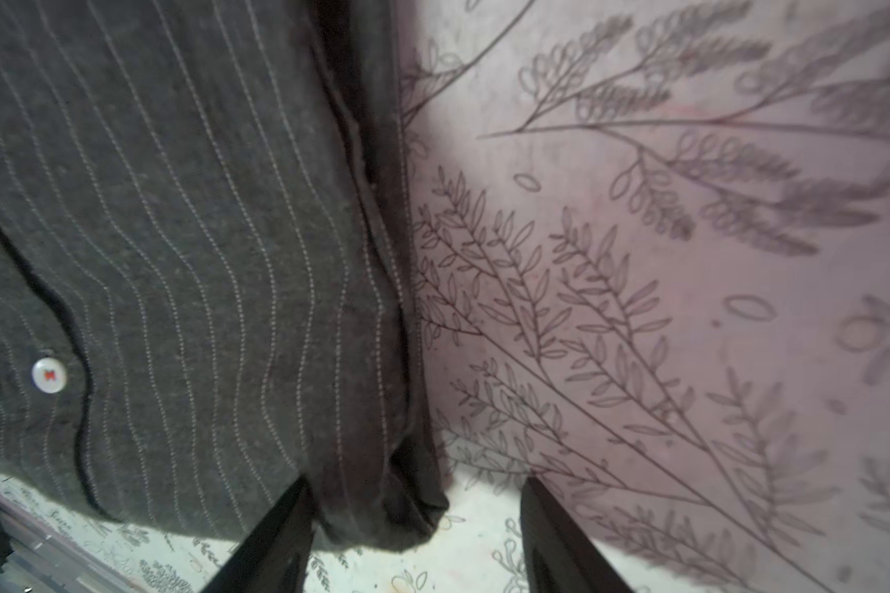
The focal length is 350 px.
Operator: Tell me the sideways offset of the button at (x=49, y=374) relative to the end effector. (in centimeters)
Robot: left by 12.2 centimeters
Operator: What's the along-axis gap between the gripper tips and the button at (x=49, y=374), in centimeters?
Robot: 3.5 centimeters
